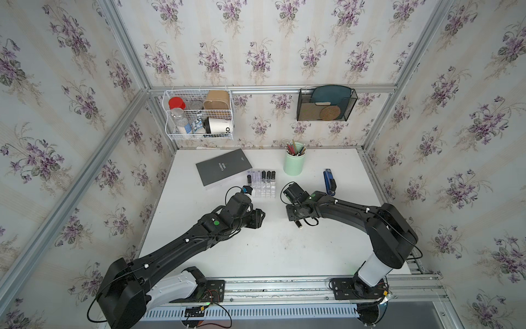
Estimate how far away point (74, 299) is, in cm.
60.9
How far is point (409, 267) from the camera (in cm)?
81.0
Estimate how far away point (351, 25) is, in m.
0.797
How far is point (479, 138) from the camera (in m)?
0.644
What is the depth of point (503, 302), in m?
0.576
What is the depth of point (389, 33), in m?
0.815
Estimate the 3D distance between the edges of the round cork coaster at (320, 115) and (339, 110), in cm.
9.6
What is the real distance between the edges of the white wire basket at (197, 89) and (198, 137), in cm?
22.5
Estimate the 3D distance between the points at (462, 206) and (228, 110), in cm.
97.6
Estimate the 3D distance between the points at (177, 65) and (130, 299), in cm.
88.4
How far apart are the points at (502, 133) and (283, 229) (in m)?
0.787
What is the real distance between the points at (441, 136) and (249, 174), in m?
0.803
